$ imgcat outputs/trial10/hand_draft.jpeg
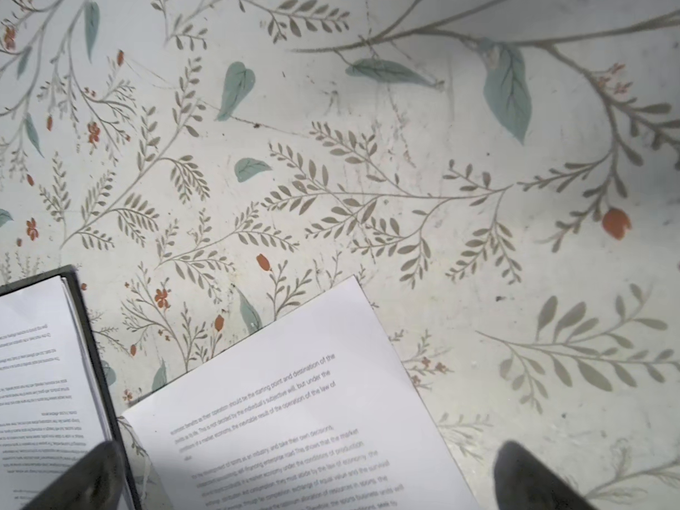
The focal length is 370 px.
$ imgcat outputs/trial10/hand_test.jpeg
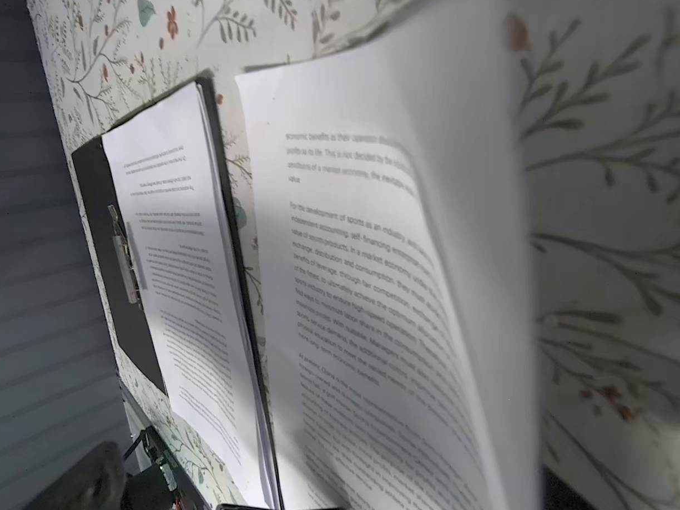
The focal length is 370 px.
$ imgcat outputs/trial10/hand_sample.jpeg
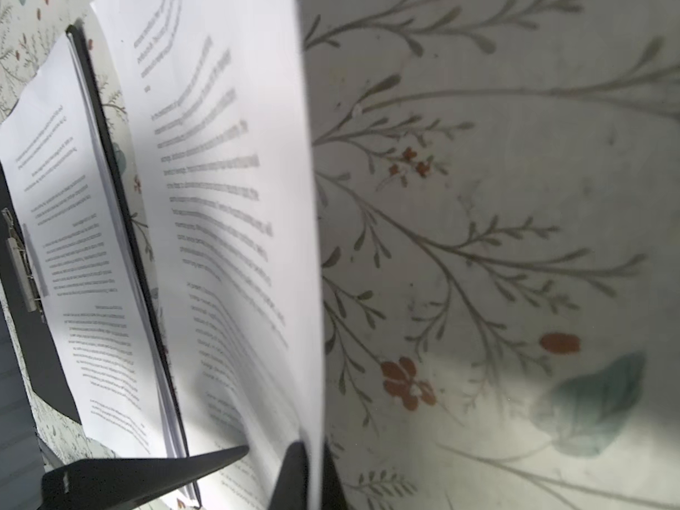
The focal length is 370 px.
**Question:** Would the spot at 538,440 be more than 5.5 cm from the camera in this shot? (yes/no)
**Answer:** yes

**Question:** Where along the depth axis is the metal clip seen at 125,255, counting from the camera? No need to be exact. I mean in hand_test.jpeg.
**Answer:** 38 cm

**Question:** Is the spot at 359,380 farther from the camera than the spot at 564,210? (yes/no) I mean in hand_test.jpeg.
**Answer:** yes

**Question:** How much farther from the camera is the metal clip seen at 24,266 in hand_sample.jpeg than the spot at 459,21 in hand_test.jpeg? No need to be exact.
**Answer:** 24 cm

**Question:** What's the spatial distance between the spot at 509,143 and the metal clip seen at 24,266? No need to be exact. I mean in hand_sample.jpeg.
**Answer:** 44 cm

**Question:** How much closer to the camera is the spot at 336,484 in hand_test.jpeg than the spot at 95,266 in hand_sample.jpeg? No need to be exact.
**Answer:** 4 cm

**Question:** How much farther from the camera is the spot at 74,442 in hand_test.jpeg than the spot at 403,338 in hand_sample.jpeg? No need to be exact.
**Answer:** 58 cm

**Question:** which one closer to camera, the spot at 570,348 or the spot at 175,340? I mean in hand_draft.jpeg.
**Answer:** the spot at 570,348

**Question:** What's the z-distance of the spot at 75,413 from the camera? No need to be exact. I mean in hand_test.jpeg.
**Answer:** 71 cm

